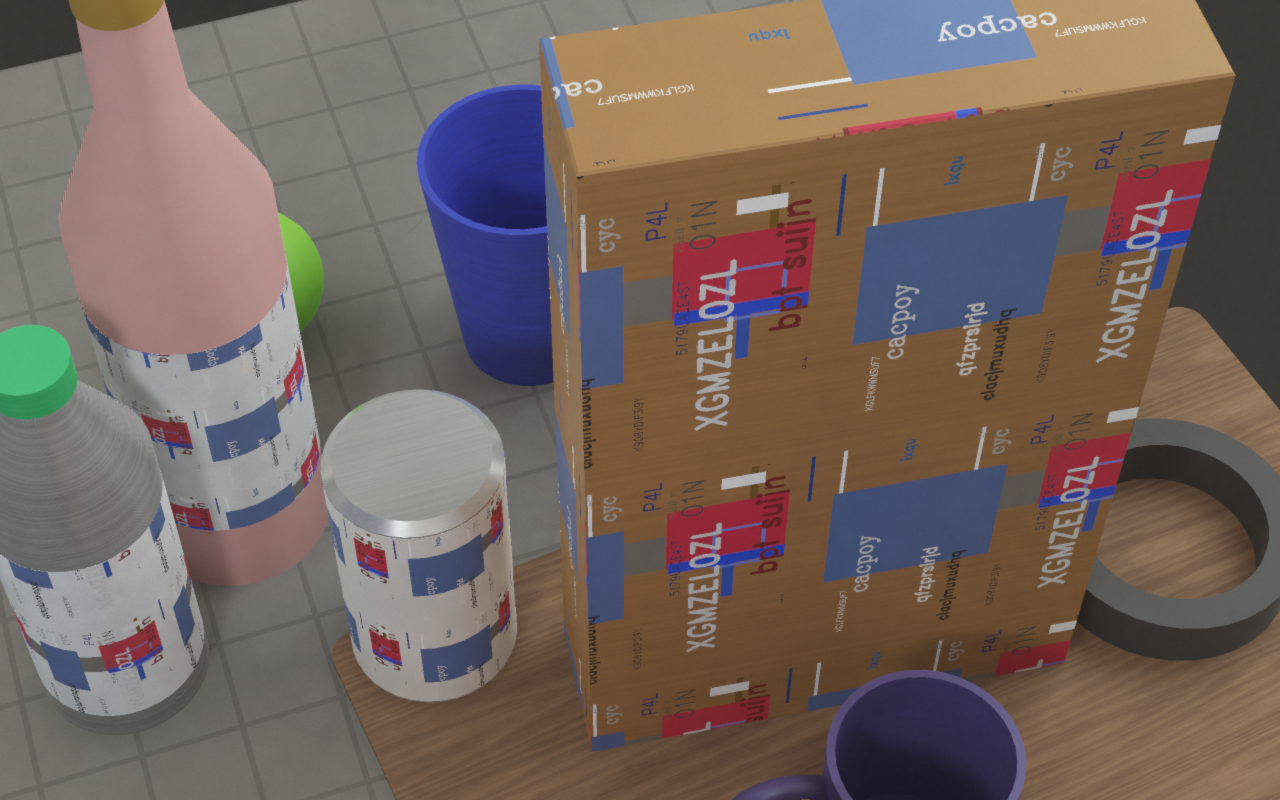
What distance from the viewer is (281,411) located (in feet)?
2.815

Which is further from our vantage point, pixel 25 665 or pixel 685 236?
pixel 25 665

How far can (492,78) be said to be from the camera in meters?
1.105

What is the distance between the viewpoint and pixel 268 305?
0.814m

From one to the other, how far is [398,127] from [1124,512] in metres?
0.391

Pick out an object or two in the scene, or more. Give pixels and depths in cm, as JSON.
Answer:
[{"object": "can", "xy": [422, 543], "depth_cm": 79.5}]

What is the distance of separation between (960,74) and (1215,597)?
1.079 feet

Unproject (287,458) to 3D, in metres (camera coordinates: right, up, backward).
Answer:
(-0.137, -0.023, -0.879)

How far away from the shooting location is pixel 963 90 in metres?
0.639

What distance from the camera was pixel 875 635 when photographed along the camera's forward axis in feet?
2.784

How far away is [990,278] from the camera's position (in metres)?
0.693

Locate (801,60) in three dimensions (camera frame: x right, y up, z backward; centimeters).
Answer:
(4.6, 9.7, -64.6)

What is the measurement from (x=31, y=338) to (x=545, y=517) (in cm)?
26.1

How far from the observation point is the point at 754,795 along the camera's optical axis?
77.8 centimetres

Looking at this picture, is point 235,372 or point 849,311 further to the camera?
point 235,372

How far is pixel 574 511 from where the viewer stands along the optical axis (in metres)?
0.781

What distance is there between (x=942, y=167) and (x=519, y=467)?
354 mm

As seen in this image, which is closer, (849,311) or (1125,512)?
(849,311)
